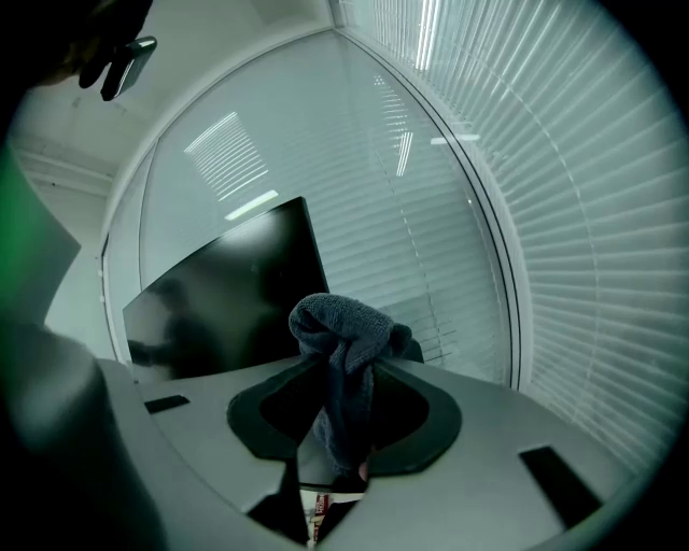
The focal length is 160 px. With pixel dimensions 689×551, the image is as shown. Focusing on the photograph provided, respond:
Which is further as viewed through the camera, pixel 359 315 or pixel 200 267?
pixel 200 267

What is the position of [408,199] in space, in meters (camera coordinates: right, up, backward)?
(0.135, 0.152, -0.306)

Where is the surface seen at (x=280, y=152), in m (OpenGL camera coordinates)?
(-0.167, 0.320, -0.354)

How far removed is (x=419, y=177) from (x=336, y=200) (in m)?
0.189

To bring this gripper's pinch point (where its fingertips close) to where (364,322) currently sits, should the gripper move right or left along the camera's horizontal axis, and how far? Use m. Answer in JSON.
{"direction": "right", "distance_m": 0.019}

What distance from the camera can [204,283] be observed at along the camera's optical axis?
0.538 feet

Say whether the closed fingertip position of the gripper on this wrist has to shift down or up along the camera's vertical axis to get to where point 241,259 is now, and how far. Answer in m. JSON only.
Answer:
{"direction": "up", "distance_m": 0.067}

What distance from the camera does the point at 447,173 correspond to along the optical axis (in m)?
0.291

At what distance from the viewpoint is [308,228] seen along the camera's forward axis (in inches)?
5.80

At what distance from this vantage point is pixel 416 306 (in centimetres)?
30.4

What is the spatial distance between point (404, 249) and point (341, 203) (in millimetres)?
160

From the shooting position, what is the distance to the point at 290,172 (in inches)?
13.70

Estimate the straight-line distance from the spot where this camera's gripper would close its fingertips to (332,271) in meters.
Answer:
0.233

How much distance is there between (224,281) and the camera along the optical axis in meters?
0.159

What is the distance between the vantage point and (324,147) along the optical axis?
13.23 inches

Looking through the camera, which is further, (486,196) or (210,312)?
(486,196)

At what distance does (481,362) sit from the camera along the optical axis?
0.270m

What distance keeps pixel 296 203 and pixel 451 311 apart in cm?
33.4

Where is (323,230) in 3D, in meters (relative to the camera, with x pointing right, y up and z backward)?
(-0.043, 0.089, -0.334)

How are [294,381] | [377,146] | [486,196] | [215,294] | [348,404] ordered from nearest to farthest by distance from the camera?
1. [294,381]
2. [348,404]
3. [215,294]
4. [486,196]
5. [377,146]

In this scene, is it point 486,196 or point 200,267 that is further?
point 486,196

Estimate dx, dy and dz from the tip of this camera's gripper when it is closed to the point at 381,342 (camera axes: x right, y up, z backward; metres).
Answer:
(0.029, 0.013, 0.019)

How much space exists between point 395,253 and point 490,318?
0.254 metres

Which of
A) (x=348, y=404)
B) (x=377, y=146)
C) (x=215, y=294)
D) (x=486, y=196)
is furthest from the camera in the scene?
(x=377, y=146)

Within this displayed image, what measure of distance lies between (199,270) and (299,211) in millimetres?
153

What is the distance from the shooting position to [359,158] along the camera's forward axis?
1.060 ft

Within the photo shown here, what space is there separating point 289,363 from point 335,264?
259 millimetres
